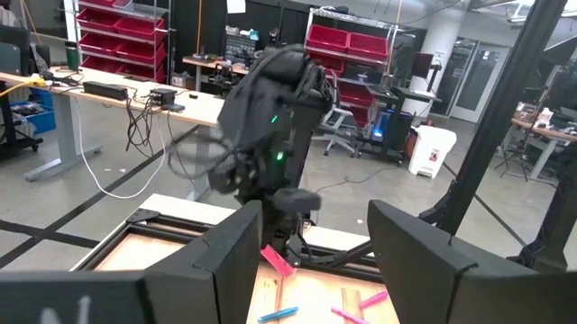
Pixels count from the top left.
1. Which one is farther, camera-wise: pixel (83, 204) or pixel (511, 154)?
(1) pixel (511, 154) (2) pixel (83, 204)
1
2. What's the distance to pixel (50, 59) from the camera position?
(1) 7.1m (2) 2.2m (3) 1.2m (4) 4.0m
2
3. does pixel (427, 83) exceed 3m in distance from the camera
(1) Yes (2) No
1
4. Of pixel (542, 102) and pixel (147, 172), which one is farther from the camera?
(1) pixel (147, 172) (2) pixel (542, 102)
2
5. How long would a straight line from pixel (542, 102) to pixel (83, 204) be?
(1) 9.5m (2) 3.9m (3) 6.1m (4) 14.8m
3
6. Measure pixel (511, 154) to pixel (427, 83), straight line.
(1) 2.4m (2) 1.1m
1
